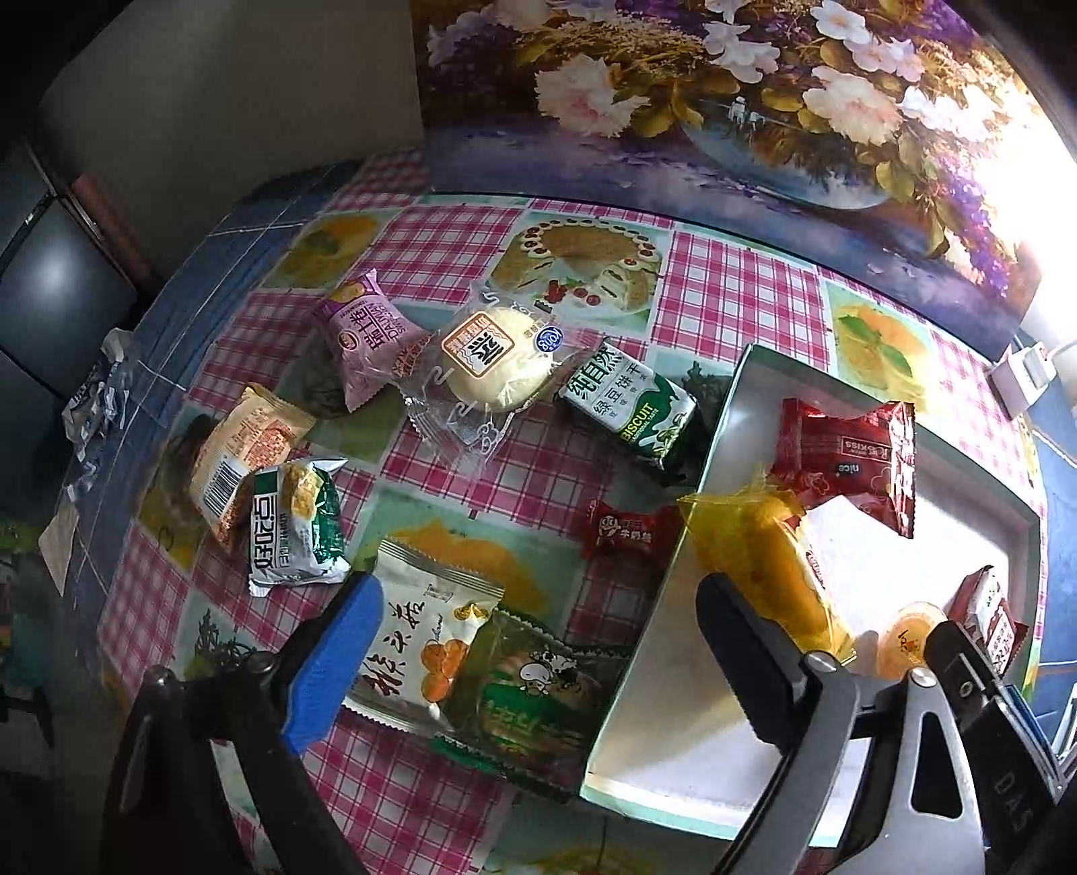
> If the robot picked up the small red candy and carried it over to the wrapped bun, would it move up or down in the image?
(A) down
(B) up
(B) up
> Considering the location of the small red candy at 630,532, what displacement along the camera's left/right, up/down and forward/back would the purple pack at 364,337 need to reach it?
(A) left 6 inches; up 4 inches; back 2 inches
(B) right 6 inches; down 4 inches; back 2 inches
(C) right 6 inches; up 4 inches; back 2 inches
(D) left 6 inches; down 4 inches; back 2 inches
(B) right 6 inches; down 4 inches; back 2 inches
> From the viewpoint of the camera, is the green biscuit pack at 633,411 to the right or left of the purple pack at 364,337?
(A) right
(B) left
(A) right
